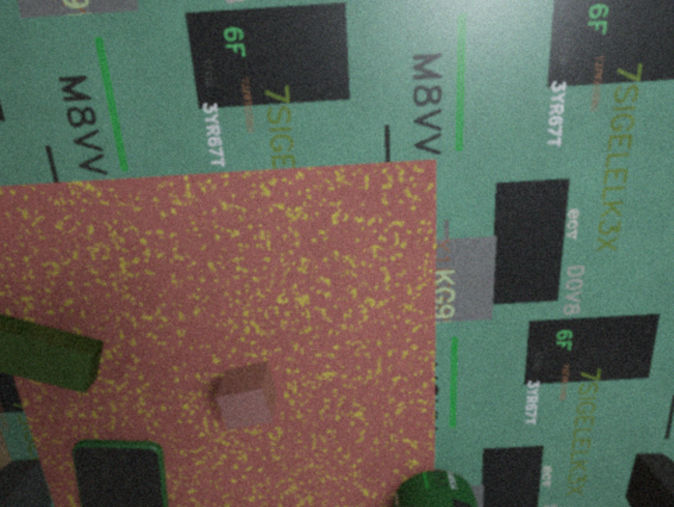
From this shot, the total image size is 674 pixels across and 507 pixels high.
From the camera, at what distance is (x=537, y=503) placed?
444 millimetres

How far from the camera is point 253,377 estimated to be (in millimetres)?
377

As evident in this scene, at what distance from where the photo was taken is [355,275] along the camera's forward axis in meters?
0.37

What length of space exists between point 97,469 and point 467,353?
296mm

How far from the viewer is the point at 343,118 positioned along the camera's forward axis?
0.34m

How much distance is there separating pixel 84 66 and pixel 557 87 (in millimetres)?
283

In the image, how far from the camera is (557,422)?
0.42m

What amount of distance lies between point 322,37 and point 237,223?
5.00 inches

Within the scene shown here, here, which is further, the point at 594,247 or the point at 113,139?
the point at 594,247

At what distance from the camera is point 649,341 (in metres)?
0.39

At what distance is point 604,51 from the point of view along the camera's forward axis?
323 millimetres

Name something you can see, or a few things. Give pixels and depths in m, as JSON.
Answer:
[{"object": "phone", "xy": [122, 483], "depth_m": 0.422}, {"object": "block", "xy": [248, 395], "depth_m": 0.364}]

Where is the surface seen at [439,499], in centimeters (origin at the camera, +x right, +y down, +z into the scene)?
(7.5, 18.0, 39.7)

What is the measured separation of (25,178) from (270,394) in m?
0.21

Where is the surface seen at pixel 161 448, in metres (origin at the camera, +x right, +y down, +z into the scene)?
(-0.135, 0.150, 0.416)

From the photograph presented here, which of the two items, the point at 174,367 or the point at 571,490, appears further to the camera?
the point at 571,490

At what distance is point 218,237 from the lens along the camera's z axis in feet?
1.18

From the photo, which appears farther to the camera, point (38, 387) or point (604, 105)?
point (38, 387)
